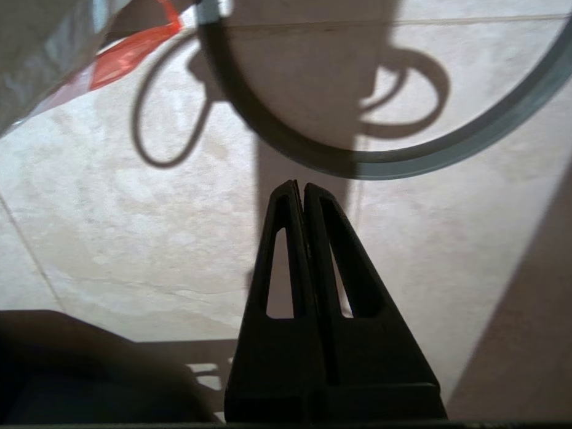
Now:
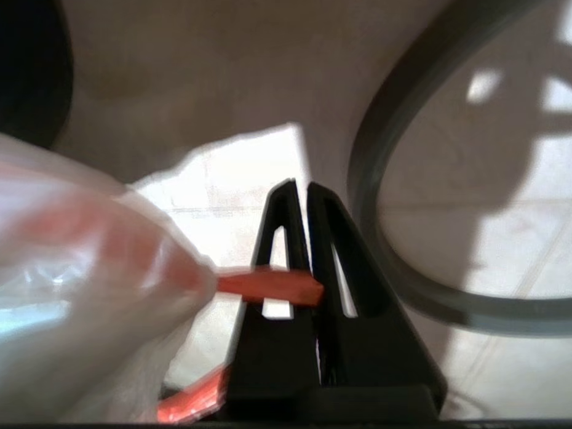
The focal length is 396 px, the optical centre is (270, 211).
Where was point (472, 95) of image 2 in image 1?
out of view
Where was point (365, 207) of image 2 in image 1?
[213, 21]
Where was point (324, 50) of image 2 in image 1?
out of view
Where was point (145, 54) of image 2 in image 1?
out of view
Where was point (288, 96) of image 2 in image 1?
out of view
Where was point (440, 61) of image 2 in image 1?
out of view
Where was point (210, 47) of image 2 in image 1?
out of view
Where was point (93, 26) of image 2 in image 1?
out of view
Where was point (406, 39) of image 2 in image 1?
out of view
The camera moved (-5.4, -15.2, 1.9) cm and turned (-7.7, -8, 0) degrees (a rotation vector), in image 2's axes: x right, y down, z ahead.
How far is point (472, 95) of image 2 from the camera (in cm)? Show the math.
In image 1: out of view, so can't triangulate
Estimated depth ≈ 16.6 cm
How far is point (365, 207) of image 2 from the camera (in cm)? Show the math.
In image 1: (213, 21)
Lens distortion: small
Corrected for the turn = (213, 21) rotated by (7.7, 8, 0) degrees = (267, -47)
Parallax in y = -47 - 207 = -254 px
Pixels from centre = -47 - 211 = -258 px
Depth = (focal length × move down - pixels from centre × move ahead) / parallax = (396 × (-15.2) - (-258) × 1.9) / (-254) = (-6019.2 - (-490.2)) / (-254) = -5529 / (-254) = 21.8 cm
